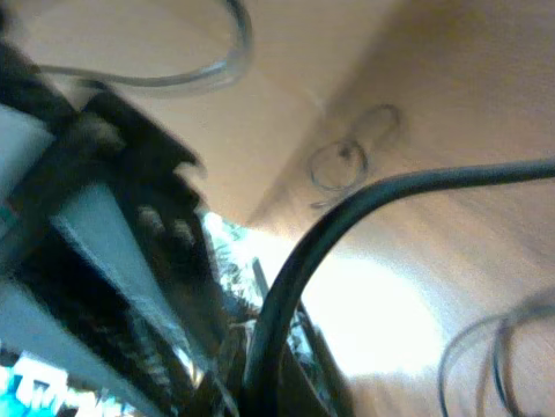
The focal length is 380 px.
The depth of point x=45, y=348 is 11.6 centimeters.
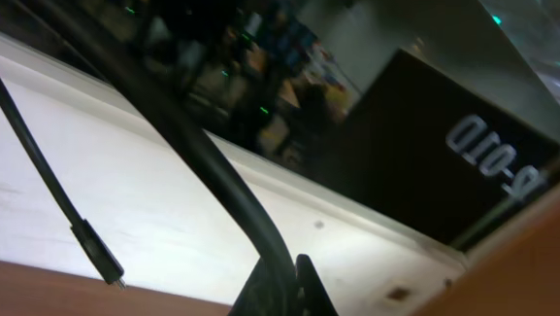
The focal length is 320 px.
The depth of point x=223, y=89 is 57.8 centimeters.
